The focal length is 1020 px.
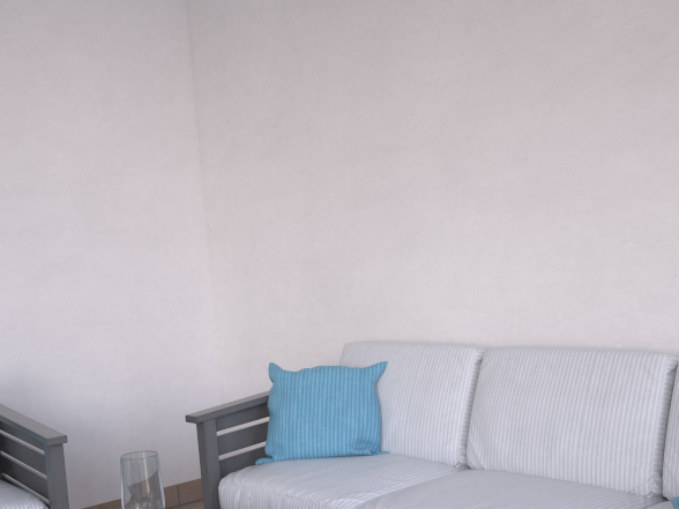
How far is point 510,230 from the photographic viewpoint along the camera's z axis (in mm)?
3457

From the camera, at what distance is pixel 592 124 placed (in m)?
3.20

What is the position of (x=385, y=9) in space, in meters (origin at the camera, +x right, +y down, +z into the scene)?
(0.16, -0.90, 3.80)

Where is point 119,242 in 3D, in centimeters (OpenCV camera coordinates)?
(-97, -5, 445)

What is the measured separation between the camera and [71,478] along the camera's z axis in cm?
424

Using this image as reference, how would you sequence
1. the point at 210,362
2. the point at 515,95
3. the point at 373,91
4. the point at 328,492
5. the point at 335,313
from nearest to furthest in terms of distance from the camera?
1. the point at 328,492
2. the point at 515,95
3. the point at 373,91
4. the point at 335,313
5. the point at 210,362

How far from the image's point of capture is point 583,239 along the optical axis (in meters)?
3.25

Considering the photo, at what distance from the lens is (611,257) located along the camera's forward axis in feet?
10.5

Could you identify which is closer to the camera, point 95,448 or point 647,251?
point 647,251

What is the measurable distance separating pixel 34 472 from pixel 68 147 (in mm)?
1471

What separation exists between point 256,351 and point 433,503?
1.86 m

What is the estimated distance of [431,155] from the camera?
3692 millimetres

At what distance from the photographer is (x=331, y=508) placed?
301 centimetres

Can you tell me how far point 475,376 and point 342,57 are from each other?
4.55 ft

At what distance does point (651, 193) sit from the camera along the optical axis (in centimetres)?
307

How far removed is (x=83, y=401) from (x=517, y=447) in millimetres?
2017

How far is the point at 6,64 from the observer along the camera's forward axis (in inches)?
163

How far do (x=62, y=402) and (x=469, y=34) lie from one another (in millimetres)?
2222

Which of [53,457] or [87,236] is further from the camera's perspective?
[87,236]

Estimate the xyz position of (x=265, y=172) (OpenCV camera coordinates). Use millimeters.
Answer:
(-322, -352, 4404)

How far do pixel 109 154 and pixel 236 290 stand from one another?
833 mm

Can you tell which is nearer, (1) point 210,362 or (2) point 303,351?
(2) point 303,351

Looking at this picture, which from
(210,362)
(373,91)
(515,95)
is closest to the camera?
(515,95)
